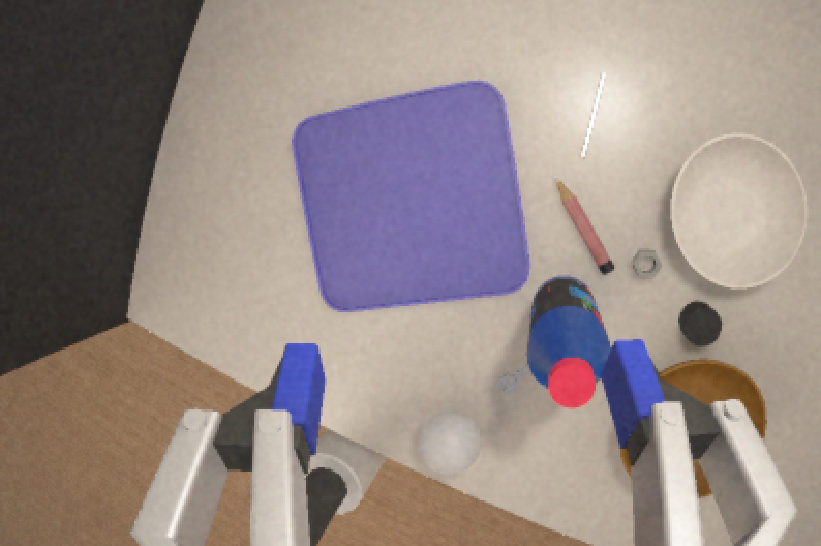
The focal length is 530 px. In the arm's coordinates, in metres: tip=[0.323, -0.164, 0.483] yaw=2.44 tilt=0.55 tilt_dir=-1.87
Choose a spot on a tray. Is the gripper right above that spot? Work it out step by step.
Tray: pixel (412, 199)
Spot straight below the gripper: (528, 214)
Gap right in the image ~ -0.115 m
Gap up in the image ~ 0.013 m
Image right, in the arm's axes = (cos(yaw), sin(yaw)) = (cos(2.44), sin(2.44)) = (-0.764, 0.645)
Image up, in the arm's axes = (-sin(yaw), cos(yaw)) = (-0.645, -0.764)
Move = gap right * image right + gap up * image up = -0.115 * (-0.764, 0.645) + 0.013 * (-0.645, -0.764) = (0.079, -0.084) m
Goal = tip + move = (0.323, -0.164) + (0.079, -0.084) = (0.402, -0.248) m
Length of the move = sqrt(0.079**2 + (-0.084)**2) = 0.115 m
Lined up (within 0.02 m)? 0.115 >= 0.02, so no
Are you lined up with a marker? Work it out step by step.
Marker: pixel (586, 228)
Spot straight below the gripper: (528, 214)
Gap right in the image ~ 0.055 m
Gap up in the image ~ -0.010 m
Image right, in the arm's axes = (cos(yaw), sin(yaw)) = (cos(2.44), sin(2.44)) = (-0.764, 0.645)
Image up, in the arm's axes = (-sin(yaw), cos(yaw)) = (-0.645, -0.764)
Move = gap right * image right + gap up * image up = 0.055 * (-0.764, 0.645) + (-0.010) * (-0.645, -0.764) = (-0.036, 0.043) m
Goal = tip + move = (0.323, -0.164) + (-0.036, 0.043) = (0.287, -0.121) m
Length of the move = sqrt((-0.036)**2 + 0.043**2) = 0.056 m
Lined up (within 0.02 m)? 0.056 >= 0.02, so no
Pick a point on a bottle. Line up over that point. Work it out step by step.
Bottle: pixel (567, 340)
Spot straight below the gripper: (528, 214)
Gap right in the image ~ 0.034 m
Gap up in the image ~ -0.072 m
Image right, in the arm's axes = (cos(yaw), sin(yaw)) = (cos(2.44), sin(2.44)) = (-0.764, 0.645)
Image up, in the arm's axes = (-sin(yaw), cos(yaw)) = (-0.645, -0.764)
Move = gap right * image right + gap up * image up = 0.034 * (-0.764, 0.645) + (-0.072) * (-0.645, -0.764) = (0.020, 0.077) m
Goal = tip + move = (0.323, -0.164) + (0.020, 0.077) = (0.343, -0.087) m
Length of the move = sqrt(0.020**2 + 0.077**2) = 0.080 m
Already lined up (within 0.02 m)? 0.080 >= 0.02, so no
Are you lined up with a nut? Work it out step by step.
Nut: pixel (654, 269)
Spot straight below the gripper: (528, 214)
Gap right in the image ~ 0.124 m
Gap up in the image ~ -0.046 m
Image right, in the arm's axes = (cos(yaw), sin(yaw)) = (cos(2.44), sin(2.44)) = (-0.764, 0.645)
Image up, in the arm's axes = (-sin(yaw), cos(yaw)) = (-0.645, -0.764)
Move = gap right * image right + gap up * image up = 0.124 * (-0.764, 0.645) + (-0.046) * (-0.645, -0.764) = (-0.065, 0.115) m
Goal = tip + move = (0.323, -0.164) + (-0.065, 0.115) = (0.258, -0.049) m
Length of the move = sqrt((-0.065)**2 + 0.115**2) = 0.132 m
Lined up (within 0.02 m)? 0.132 >= 0.02, so no
